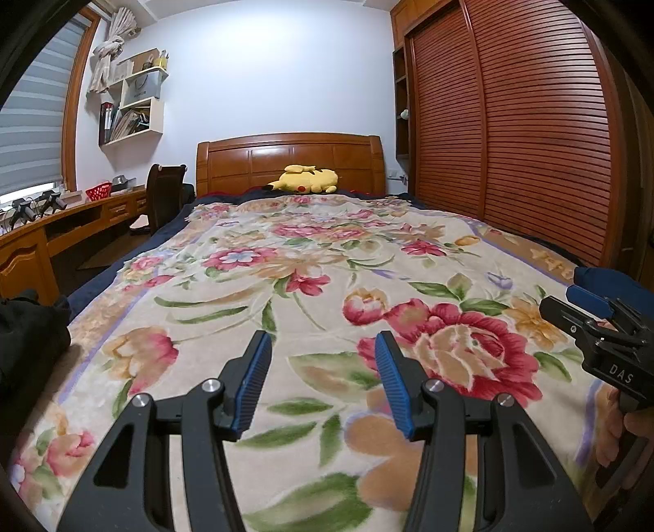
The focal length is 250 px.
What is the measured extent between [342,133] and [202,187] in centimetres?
118.8

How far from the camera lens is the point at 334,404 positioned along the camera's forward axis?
9.65 inches

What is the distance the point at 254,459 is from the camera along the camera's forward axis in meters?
0.176

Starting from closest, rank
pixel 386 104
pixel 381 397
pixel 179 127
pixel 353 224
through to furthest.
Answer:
pixel 381 397 < pixel 353 224 < pixel 179 127 < pixel 386 104

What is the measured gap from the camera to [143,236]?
1.201m

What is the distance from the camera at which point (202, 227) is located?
1057 millimetres

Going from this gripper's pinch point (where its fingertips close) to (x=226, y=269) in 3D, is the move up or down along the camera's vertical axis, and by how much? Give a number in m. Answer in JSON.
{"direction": "up", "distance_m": 0.041}

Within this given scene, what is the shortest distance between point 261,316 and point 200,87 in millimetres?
2077

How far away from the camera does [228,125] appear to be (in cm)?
162.8

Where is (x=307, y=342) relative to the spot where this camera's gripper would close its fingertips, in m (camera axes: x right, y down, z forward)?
(-0.024, 0.064, 0.215)

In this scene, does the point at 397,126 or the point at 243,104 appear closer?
the point at 243,104

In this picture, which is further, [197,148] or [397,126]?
[397,126]

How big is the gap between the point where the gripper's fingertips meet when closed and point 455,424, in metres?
0.084

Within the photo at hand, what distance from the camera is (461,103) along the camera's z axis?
971 millimetres

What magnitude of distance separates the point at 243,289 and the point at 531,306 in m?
0.593

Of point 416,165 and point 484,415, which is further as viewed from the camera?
point 416,165

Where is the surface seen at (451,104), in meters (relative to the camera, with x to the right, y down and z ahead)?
(0.717, -0.949, 1.061)

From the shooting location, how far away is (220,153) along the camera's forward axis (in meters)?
1.647

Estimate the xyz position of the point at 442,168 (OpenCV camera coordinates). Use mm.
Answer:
(704, -619, 1301)

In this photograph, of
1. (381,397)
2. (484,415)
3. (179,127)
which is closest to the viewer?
(484,415)

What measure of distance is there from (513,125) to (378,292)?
97.1 centimetres

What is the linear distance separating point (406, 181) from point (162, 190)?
1867mm

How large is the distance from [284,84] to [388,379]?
216.3cm

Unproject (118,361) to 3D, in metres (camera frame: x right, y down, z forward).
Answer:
(-0.304, 0.132, 0.259)

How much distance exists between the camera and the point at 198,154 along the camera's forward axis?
5.297 feet

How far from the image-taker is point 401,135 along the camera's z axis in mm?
1818

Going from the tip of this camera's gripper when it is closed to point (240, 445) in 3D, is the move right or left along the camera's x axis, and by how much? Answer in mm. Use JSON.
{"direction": "left", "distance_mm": 80}
